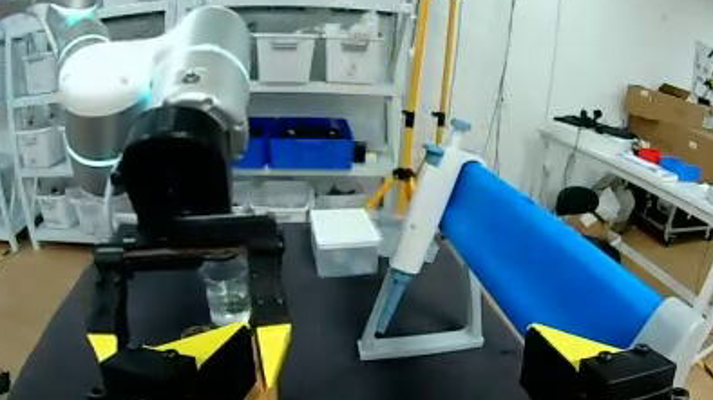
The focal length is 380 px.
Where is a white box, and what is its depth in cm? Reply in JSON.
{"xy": [344, 238], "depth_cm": 61.2}
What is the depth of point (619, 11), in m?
2.540
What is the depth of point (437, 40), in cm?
229.5
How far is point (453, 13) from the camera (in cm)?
188.5
